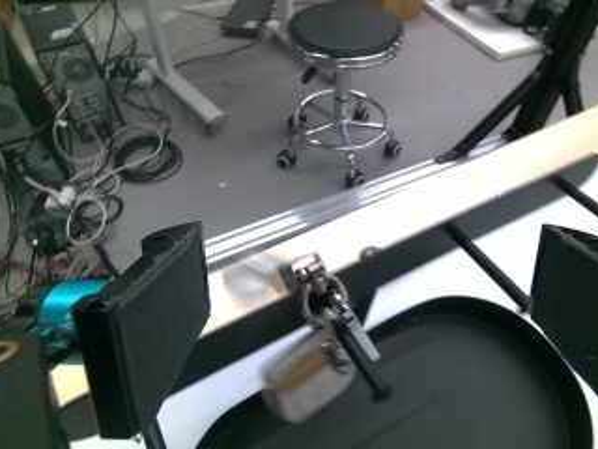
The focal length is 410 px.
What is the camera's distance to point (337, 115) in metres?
1.350

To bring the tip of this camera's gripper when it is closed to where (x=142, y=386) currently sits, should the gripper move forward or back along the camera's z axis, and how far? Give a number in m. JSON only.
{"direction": "back", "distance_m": 0.042}

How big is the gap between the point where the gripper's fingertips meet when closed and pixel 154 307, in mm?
58

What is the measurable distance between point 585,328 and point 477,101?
1805 mm

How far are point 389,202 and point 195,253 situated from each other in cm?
38.1

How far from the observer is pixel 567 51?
1.131 m

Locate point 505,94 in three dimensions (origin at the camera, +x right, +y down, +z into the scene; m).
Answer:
(0.896, -0.565, 1.692)

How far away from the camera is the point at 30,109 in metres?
1.234

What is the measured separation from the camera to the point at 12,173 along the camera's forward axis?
4.114 ft

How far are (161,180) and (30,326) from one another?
1.369m

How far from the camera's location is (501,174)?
47.9 centimetres

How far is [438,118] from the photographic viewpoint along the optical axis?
1.581 meters

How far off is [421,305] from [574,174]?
16.2cm

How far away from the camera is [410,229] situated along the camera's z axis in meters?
0.426

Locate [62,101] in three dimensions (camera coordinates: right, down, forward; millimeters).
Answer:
(-753, -392, 1349)

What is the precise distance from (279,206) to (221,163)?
0.283 meters

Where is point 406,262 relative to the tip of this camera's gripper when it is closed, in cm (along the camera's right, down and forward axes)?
(2.7, 0.8, 5.3)

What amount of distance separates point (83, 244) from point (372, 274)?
47.66 inches

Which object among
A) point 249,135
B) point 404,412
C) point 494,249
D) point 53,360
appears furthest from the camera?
point 249,135

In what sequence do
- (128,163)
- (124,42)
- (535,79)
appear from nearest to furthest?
(535,79)
(128,163)
(124,42)

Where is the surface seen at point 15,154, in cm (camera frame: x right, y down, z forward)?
(-83.0, -20.7, 125.1)

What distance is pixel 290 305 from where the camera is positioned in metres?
0.143

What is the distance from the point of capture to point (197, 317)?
93 millimetres

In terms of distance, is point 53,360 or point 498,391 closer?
point 53,360

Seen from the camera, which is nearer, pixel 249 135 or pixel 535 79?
pixel 535 79

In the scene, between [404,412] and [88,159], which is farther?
[88,159]

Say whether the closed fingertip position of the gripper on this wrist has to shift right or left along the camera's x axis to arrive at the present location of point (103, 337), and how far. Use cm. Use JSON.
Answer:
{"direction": "left", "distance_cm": 4.8}
